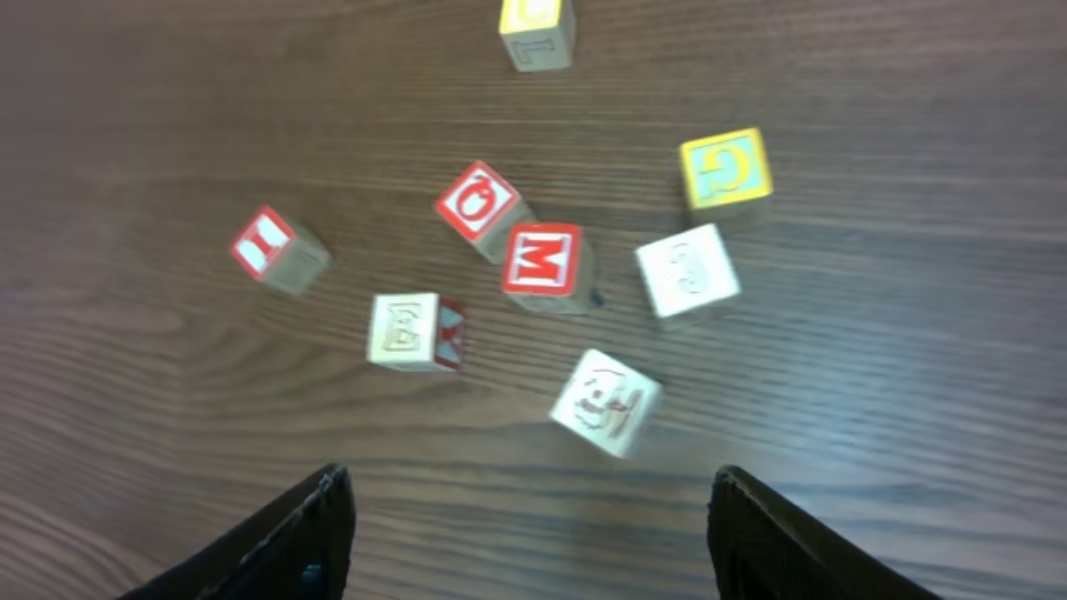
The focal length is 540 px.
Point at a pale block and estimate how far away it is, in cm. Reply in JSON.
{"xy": [546, 25], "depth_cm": 25.3}
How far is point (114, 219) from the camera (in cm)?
35.2
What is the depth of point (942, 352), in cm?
19.4
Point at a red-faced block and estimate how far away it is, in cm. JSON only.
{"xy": [551, 265], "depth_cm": 21.6}
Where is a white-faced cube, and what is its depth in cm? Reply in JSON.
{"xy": [609, 399], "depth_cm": 19.4}
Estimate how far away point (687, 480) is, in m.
0.21
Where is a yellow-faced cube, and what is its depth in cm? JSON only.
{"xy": [724, 159], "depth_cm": 20.9}
